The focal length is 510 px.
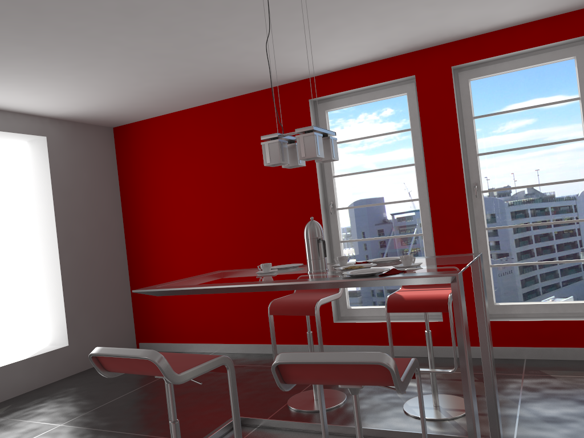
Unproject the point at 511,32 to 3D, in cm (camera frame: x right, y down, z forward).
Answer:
(171, -146, 394)

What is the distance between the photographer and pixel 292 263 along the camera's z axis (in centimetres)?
490

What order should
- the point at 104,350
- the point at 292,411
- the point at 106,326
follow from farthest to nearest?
the point at 106,326 → the point at 292,411 → the point at 104,350

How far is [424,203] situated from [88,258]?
138 inches

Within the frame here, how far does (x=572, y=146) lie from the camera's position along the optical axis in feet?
12.8

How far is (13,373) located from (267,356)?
2290 millimetres

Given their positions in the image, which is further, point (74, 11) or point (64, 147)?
point (64, 147)

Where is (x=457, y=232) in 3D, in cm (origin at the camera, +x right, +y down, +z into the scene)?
(137, 11, 419)

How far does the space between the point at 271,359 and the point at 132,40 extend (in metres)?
3.03

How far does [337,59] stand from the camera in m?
4.26

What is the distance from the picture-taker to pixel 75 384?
469 cm

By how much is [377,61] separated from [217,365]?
3.24m

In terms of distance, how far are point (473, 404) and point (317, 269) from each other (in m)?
0.97

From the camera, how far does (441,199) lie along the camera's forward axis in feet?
13.9

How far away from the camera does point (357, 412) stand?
175 cm

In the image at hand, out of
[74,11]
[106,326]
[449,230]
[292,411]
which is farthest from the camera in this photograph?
[106,326]

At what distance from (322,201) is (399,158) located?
2.67 feet

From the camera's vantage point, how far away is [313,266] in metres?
2.59

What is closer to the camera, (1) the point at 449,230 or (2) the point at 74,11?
(2) the point at 74,11

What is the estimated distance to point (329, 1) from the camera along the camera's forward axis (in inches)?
123

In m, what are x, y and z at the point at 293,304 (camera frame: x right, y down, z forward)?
(0.01, 0.58, 3.44)

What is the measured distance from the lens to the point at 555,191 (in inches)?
156
